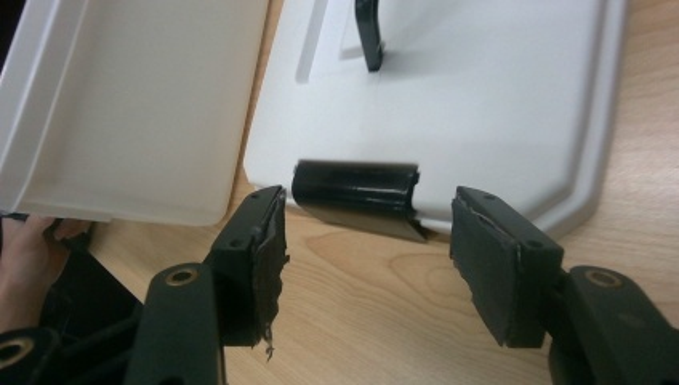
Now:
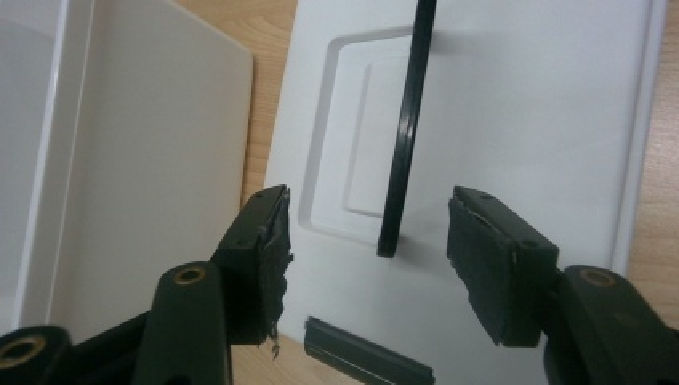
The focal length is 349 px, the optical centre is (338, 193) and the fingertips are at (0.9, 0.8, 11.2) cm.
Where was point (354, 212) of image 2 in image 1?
[348, 58]
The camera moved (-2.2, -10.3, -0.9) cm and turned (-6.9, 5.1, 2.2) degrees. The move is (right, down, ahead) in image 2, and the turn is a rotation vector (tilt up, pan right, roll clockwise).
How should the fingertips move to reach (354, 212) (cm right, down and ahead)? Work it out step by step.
Same point in image 1: (348, 58)
Lens distortion: small
With the camera's turn undone = (348, 58) rotated by (6.9, -5.1, -2.2) degrees = (310, 7)
Parallax in y = 7 - 212 = -205 px
Pixels from centre = 7 - 193 = -186 px
Depth = (focal length * move down - pixels from centre * move ahead) / parallax = (349 * (-10.3) - (-186) * (-0.9)) / (-205) = (-3594.7 - 167.4) / (-205) = -3762.1 / (-205) = 18.4 cm
Right of the camera = (x - centre x) * depth / focal length = (354 - 338) * 18.4 / 349 = 0.8 cm
Down from the camera = (y - centre y) * depth / focal length = (212 - 193) * 18.4 / 349 = 1.0 cm
Offset = (right, down, depth) - fingertips = (0.8, 1.0, 18.4) - (0.9, 0.8, 11.2) = (-0.1, 0.2, 7.2) cm
Between the fingers? no
